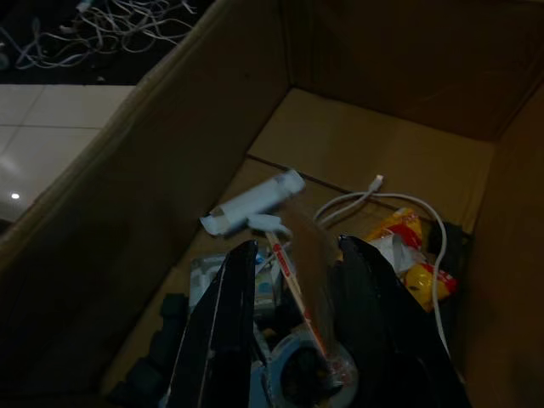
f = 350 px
Input: When you look at this photo, can you tell me which of the two, the yellow-red wrapper at 410,227 or the white tube at 254,200, is positioned farther away from the camera that took it? Tell me briefly.
Output: The white tube is further away.
Input: So how far away from us is the tape roll at 297,374 in this picture? Roughly is fine. Tell me briefly.
Output: I'd say 250 millimetres.
Input: Check whether the distance from the camera to the spot at pixel 255,364 is below 200 millimetres.
Output: No.
Input: Estimate the distance from the camera to the spot at pixel 443,235. Roughly is fine. Tell me briefly.
Output: Maybe 317 millimetres.
Input: Which one is farther, camera-wise: the spot at pixel 290,123 or the spot at pixel 179,247? Tell me briefly.
Output: The spot at pixel 290,123 lies farther out.
Input: I need to know which is nearer the camera, the spot at pixel 388,148 or the spot at pixel 101,161. Tell me briefly.
Output: That would be the spot at pixel 101,161.
Input: Quick one: depth of the spot at pixel 345,229? Roughly is fine. Tell me briefly.
Output: That's 366 millimetres.
